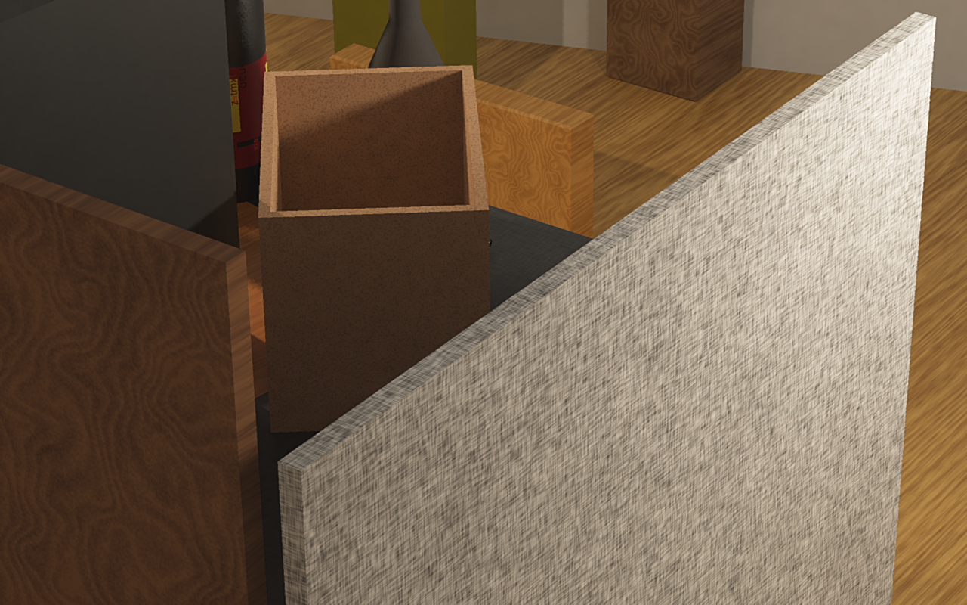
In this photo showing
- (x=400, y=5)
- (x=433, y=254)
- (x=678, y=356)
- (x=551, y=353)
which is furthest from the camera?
(x=400, y=5)

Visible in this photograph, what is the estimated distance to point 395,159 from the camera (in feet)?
8.837

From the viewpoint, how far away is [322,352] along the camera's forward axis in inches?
96.91

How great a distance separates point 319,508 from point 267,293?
58.0cm

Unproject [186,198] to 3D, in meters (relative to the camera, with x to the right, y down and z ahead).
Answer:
(-0.258, -0.090, 2.396)

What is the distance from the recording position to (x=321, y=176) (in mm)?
2699

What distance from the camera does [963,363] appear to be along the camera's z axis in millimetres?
4081

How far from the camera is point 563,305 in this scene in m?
2.070

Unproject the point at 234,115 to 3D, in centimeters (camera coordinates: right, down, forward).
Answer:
(-25.6, -19.2, 284.1)

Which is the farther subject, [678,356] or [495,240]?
[495,240]

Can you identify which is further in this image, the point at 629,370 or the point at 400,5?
the point at 400,5

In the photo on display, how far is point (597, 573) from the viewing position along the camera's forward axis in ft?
7.352

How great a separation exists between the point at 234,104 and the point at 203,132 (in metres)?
0.452

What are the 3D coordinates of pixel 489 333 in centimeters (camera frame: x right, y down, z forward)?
(0.4, 2.3, 199.7)

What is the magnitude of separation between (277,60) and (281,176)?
2373 millimetres

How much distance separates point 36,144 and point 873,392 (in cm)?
84.6

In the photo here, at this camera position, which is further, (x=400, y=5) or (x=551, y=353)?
(x=400, y=5)

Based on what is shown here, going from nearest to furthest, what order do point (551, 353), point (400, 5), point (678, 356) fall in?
point (551, 353) < point (678, 356) < point (400, 5)

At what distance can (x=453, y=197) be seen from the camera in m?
2.718

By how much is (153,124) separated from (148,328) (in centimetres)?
49.2

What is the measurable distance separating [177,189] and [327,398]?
0.244 metres

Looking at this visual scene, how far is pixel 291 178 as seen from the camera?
2.698 metres

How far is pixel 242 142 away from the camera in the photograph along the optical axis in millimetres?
2859
